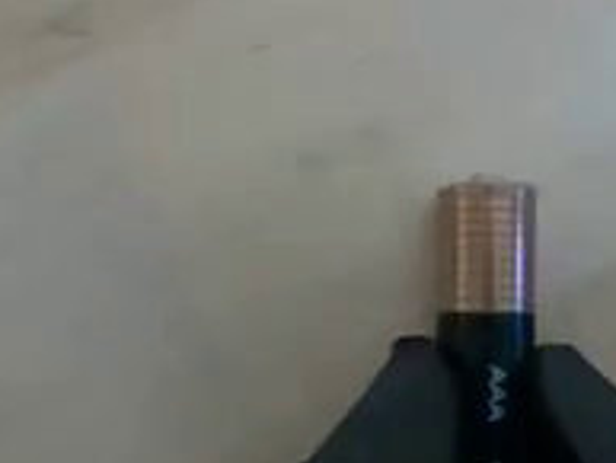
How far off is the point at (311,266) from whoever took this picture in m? 0.086 metres
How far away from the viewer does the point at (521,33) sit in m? 0.089 metres
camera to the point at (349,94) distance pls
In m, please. 0.089 metres
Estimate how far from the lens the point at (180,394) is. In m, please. 0.085 metres
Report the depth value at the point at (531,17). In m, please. 0.089 metres
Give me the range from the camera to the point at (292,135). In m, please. 0.089 metres
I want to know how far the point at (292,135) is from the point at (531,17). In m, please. 0.023 metres
